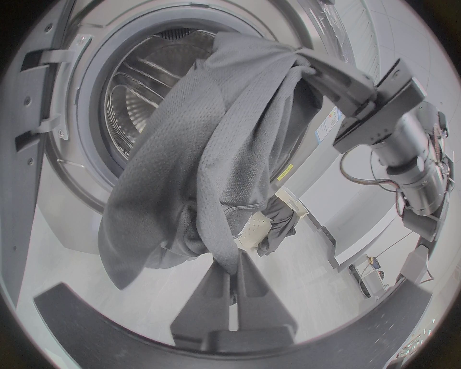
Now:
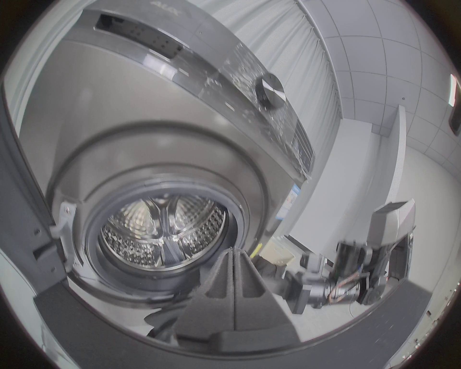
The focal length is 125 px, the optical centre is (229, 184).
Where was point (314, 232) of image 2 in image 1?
[324, 202]
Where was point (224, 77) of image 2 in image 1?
out of view
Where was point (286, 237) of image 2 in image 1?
[298, 199]
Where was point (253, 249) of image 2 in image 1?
[282, 169]
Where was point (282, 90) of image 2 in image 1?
out of view
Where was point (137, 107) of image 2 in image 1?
out of view
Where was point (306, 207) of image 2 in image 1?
[323, 176]
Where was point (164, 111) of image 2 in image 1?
out of view
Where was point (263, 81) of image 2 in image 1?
out of view
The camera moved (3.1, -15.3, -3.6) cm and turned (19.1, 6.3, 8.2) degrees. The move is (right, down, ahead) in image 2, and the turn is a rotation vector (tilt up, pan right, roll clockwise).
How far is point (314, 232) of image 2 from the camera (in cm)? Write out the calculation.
Match in image 1: (324, 202)
Lens distortion: too large to triangulate
Depth by eye ≈ 197.6 cm
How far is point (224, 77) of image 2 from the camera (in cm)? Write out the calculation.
Match in image 1: out of view, so can't triangulate
Depth by eye ≈ 12.6 cm
